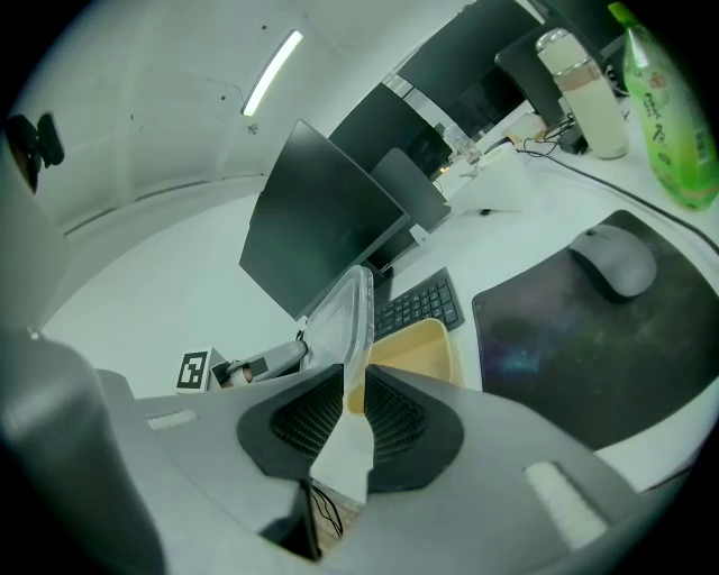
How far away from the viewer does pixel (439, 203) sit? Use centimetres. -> It's roughly 40.9 cm from the lens.
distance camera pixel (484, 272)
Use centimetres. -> The depth is 22.7 cm.
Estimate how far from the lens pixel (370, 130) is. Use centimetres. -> Close to 44.0 cm.
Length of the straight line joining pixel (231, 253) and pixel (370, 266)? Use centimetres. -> Just about 182.7 cm.
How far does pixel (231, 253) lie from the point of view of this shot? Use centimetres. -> 159.3 cm.
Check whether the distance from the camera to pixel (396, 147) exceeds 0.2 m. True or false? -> True.
